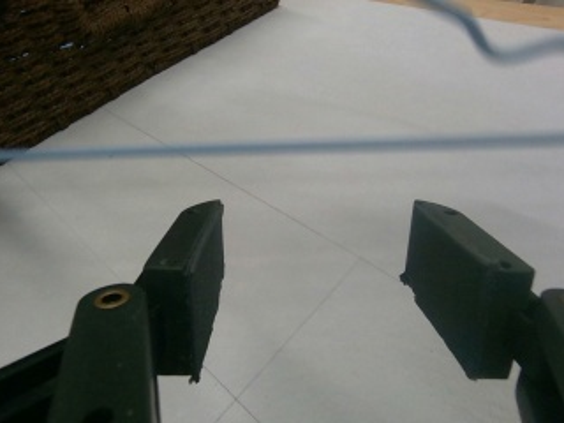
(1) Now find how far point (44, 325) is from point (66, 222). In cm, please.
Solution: About 7.6 centimetres.
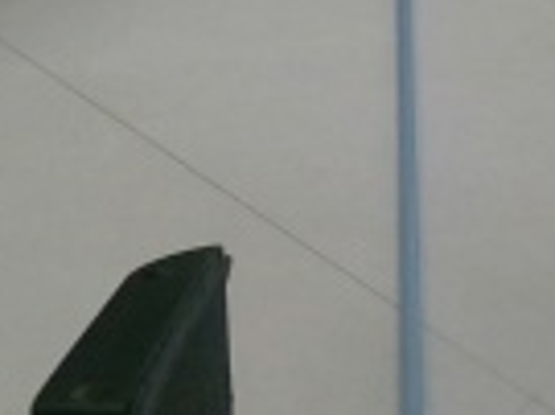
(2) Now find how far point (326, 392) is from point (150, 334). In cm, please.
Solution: About 12.5 centimetres.
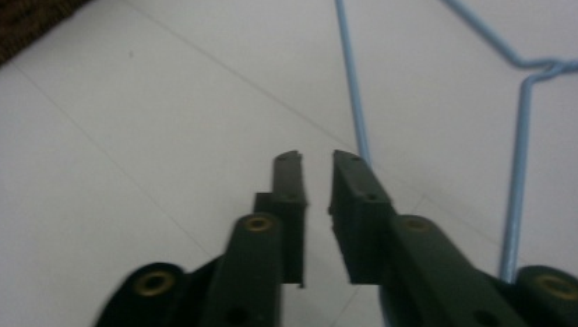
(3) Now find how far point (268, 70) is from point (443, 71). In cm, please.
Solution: About 10.9 centimetres.
